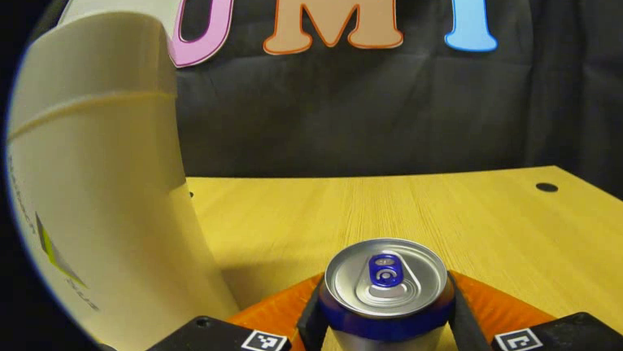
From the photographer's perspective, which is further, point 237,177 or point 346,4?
point 237,177

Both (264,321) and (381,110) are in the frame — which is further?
(381,110)

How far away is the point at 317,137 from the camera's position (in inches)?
24.91

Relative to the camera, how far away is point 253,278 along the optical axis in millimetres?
312

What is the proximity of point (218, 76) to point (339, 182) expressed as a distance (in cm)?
41.9

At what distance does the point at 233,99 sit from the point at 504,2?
0.761m

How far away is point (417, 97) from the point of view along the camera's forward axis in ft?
1.865

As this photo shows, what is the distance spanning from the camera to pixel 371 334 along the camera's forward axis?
0.295ft

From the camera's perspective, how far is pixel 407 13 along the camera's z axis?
476mm

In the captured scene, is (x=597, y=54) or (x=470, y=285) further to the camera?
(x=597, y=54)

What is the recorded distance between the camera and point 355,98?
586 millimetres

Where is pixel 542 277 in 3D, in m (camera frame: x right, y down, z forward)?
(0.272, 0.162, 0.202)

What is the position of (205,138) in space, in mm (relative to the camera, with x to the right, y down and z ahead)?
(-293, -103, 649)

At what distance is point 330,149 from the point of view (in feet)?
2.125

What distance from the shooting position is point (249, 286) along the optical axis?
0.299 meters

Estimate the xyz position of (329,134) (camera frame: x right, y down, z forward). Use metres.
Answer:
(0.043, -0.113, 0.629)

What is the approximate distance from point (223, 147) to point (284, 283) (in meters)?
0.468

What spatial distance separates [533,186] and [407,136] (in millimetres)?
358

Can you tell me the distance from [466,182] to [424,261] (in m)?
0.490

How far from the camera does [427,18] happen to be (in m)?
0.475

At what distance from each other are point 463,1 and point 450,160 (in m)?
0.498
